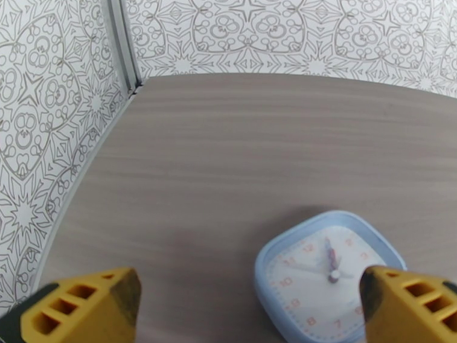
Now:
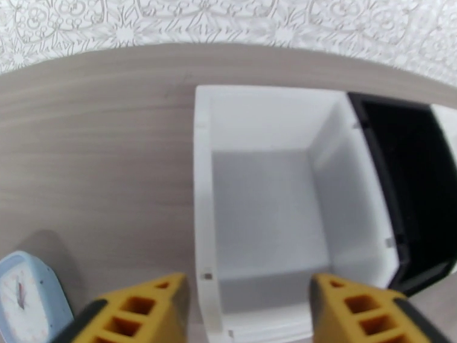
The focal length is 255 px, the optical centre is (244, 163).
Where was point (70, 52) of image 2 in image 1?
[256, 72]
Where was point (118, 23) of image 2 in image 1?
[314, 55]
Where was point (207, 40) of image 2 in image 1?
[379, 82]
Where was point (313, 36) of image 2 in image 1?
[440, 85]
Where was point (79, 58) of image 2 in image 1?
[280, 76]
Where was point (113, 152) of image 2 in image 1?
[369, 147]
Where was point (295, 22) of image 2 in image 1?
[432, 73]
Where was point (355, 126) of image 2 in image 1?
out of view
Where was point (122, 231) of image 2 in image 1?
[402, 200]
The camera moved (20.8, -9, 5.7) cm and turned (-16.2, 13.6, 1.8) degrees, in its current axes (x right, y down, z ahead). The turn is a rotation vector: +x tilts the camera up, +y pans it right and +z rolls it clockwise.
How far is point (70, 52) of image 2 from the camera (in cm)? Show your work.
In image 1: (256, 72)
Lens distortion: too large to triangulate
Estimated depth ≈ 30.6 cm
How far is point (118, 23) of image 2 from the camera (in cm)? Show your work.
In image 1: (314, 55)
Lens distortion: too large to triangulate
Estimated depth ≈ 28.7 cm
